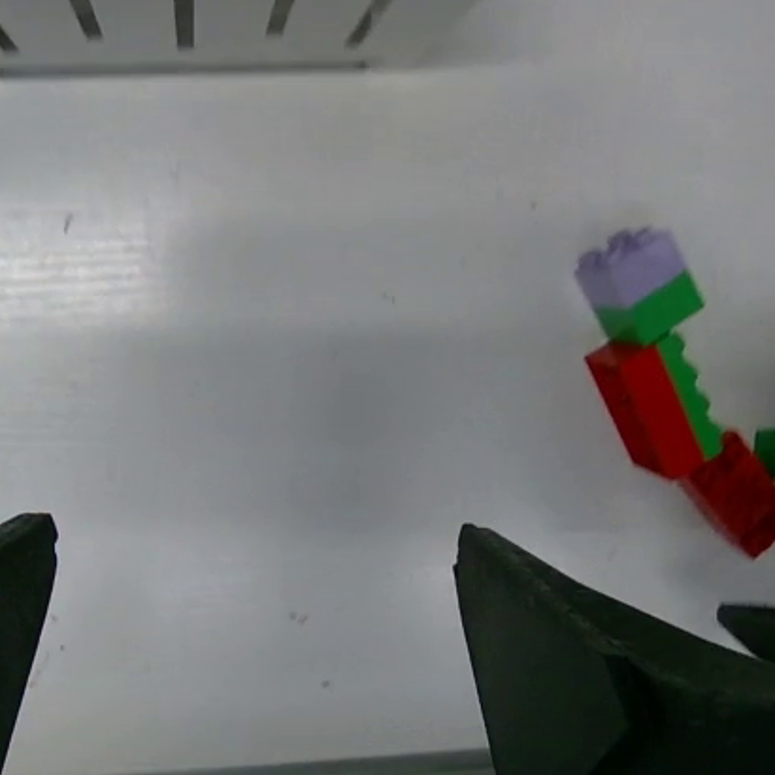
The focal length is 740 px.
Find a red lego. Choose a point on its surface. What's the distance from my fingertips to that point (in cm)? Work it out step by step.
Where the fingertips would meet: at (250, 536), depth ≈ 14.9 cm
Red lego: at (630, 372), depth ≈ 32.6 cm
Ahead = object depth - fingertip depth = 32.6 - 14.9 = 17.7 cm
Right of the fingertips ≈ 16.1 cm
Down from the fingertips ≈ -5.3 cm
Total distance = √(ahead² + right² + down²) = √(17.7² + 16.1² + (-5.3)²) = 24.5 cm
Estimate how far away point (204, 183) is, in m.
0.315
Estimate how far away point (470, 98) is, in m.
0.319
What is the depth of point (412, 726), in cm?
39.0
